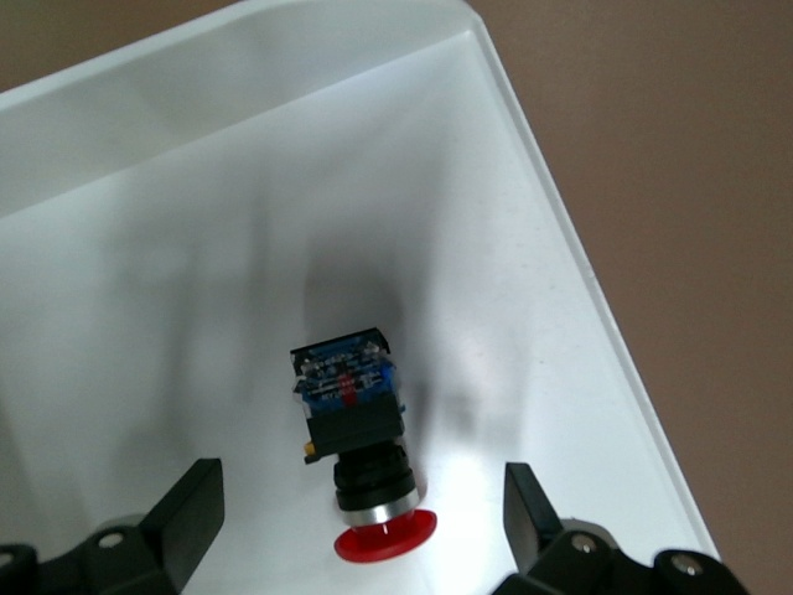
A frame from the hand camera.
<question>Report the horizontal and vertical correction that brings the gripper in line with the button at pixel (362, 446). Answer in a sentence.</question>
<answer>In the wrist camera view, aligning the jaws with the button at pixel (362, 446) takes a move of 2 mm left and 8 mm up.</answer>
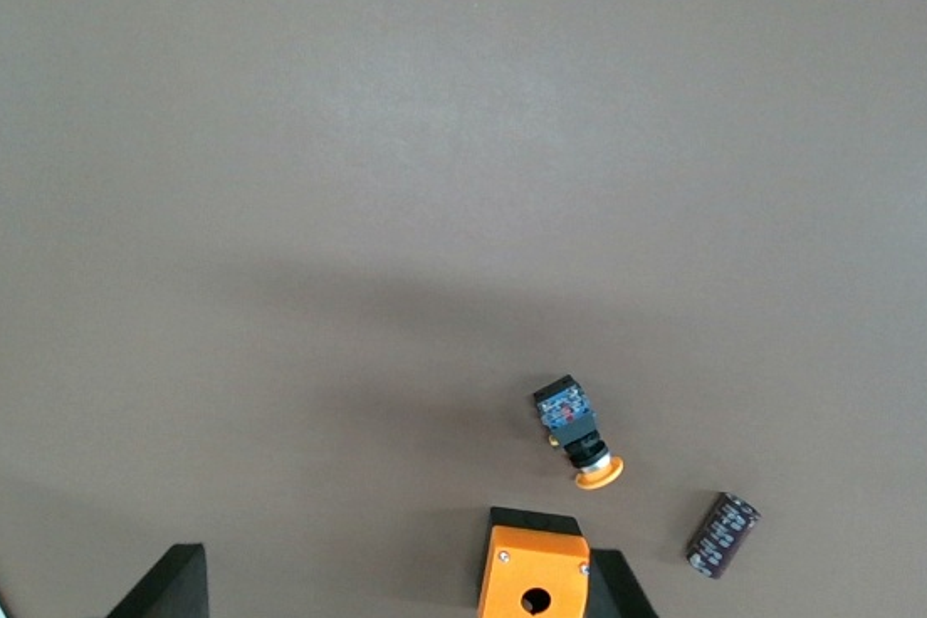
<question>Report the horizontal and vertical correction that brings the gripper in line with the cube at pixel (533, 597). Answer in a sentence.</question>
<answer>In the wrist camera view, aligning the jaws with the cube at pixel (533, 597) takes a move of 78 mm right and 175 mm down.</answer>
